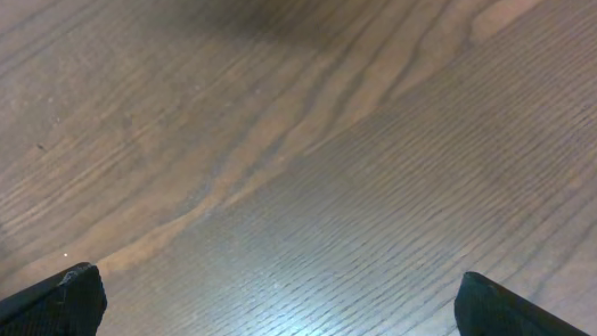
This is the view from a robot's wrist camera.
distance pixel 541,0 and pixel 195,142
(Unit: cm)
I get 27.7cm.
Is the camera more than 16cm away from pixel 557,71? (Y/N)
Y.
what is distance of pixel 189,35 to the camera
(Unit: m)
Maybe 0.289m.
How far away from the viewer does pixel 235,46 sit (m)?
Somewhere near 0.287m.
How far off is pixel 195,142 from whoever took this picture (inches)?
I'd estimate 11.4in.
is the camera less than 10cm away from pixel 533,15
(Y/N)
N.
